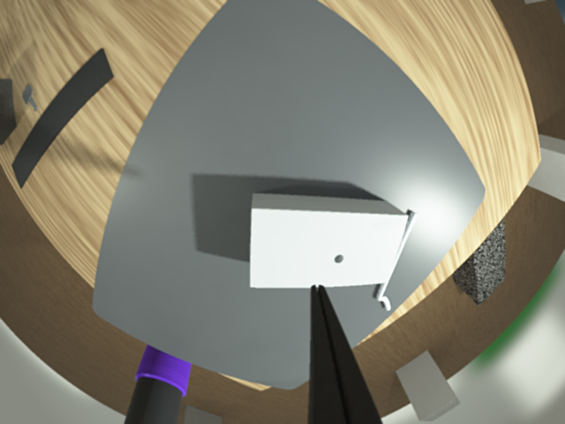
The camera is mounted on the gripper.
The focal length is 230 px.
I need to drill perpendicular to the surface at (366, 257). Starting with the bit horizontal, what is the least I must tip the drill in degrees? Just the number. 90
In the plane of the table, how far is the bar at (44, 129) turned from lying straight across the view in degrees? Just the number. 25
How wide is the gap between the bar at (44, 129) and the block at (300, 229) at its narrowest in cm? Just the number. 15.8
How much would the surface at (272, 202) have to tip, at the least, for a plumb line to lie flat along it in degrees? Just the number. 0
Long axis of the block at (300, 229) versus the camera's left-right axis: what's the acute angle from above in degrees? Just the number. 5
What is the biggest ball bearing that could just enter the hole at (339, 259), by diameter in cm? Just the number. 0.8
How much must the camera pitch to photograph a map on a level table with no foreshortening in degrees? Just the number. 22
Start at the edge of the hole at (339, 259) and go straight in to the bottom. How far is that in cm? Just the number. 0.7
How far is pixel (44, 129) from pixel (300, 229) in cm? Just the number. 26.8
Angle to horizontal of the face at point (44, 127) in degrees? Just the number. 0
